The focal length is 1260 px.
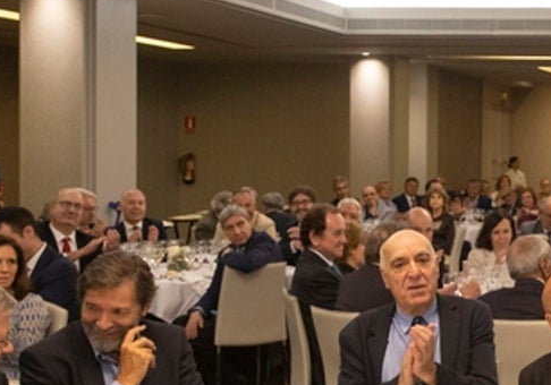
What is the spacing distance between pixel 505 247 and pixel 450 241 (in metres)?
3.84

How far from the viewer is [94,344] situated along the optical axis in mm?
4064

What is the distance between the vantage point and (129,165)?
456 inches

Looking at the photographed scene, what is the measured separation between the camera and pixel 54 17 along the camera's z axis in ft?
36.0

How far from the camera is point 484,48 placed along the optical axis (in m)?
17.0

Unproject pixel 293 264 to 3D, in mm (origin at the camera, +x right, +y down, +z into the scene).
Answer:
(151, 616, 10790)

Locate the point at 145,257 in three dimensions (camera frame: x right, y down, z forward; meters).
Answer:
(-0.99, 0.51, 9.82)

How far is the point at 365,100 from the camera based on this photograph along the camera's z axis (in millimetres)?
18591

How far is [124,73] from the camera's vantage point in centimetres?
1136

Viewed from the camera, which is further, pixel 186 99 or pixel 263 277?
pixel 186 99

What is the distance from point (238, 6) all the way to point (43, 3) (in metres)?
2.37

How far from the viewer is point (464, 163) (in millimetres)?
23456

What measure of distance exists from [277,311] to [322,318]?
2.45m

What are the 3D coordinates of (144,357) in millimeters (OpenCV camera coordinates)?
(-397, 502, 3860)

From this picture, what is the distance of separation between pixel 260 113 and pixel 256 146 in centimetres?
54

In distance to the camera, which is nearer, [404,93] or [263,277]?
[263,277]

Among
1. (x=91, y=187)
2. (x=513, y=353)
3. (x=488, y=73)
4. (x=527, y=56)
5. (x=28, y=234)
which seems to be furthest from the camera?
(x=488, y=73)

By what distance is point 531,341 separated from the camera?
543 centimetres

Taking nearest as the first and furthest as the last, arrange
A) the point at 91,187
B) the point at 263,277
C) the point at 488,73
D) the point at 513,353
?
the point at 513,353, the point at 263,277, the point at 91,187, the point at 488,73

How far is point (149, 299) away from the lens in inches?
161

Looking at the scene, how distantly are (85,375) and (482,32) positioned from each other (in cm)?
1195

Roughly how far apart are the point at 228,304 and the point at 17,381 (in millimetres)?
3433

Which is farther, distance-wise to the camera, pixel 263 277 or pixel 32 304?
pixel 263 277
